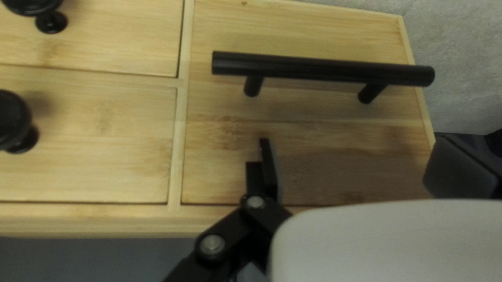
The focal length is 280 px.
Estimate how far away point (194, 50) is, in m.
0.183
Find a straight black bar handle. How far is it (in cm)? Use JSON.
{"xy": [255, 66], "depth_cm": 15.0}
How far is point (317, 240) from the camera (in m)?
0.074
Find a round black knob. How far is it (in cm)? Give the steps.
Location: (18, 131)
Edge pixels: (19, 97), (19, 153)
Apparent size = 153 - 97 = 56 px
Actual size: about 2.8 cm
Distance = focal length * actual size / apparent size = 280 * 2.8 / 56 = 14.0 cm
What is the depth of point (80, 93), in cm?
15.9
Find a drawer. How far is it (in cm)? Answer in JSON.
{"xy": [96, 160], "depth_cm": 14.7}
